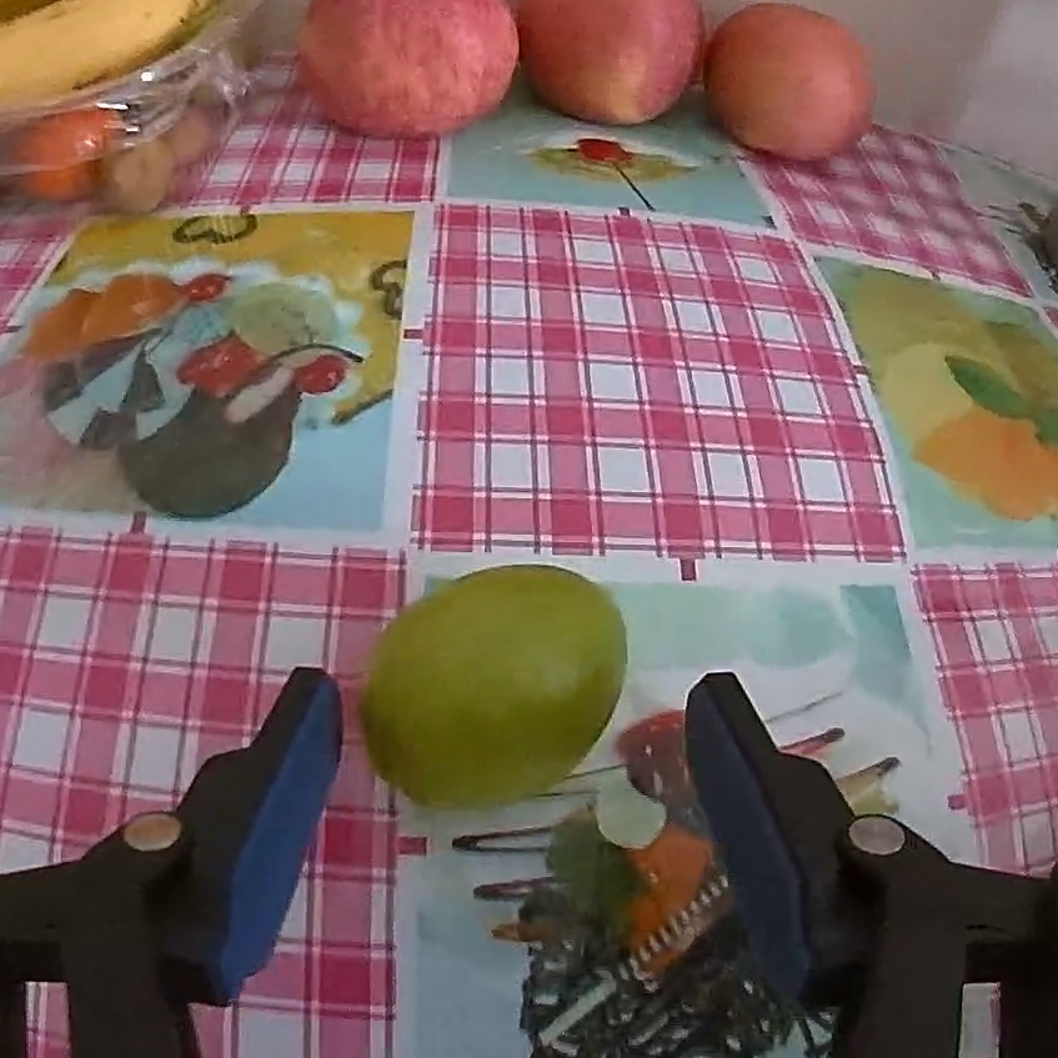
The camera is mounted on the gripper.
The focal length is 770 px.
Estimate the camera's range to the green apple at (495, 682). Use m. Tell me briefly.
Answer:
The distance from the camera to the green apple at (495, 682) is 0.116 m.
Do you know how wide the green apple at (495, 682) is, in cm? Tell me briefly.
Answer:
The physical width of the green apple at (495, 682) comes out to 4.3 cm.
